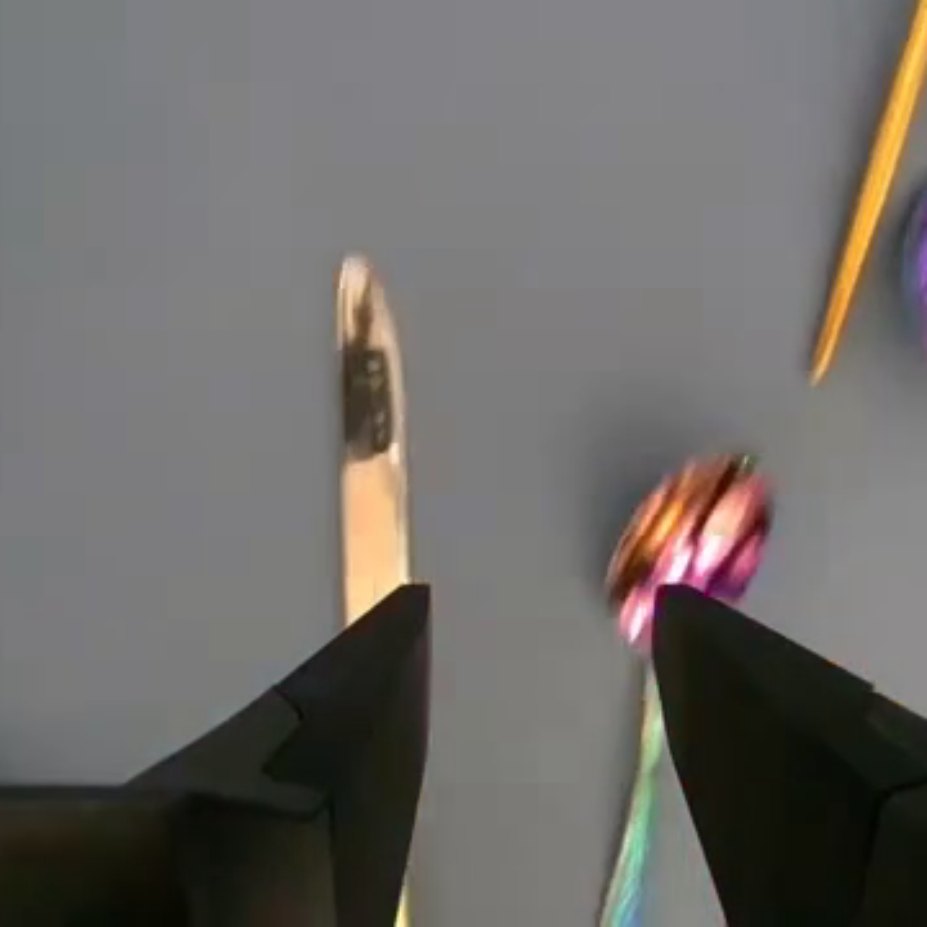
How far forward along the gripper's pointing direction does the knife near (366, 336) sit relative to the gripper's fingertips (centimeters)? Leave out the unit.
11.3
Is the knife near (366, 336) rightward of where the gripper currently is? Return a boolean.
False
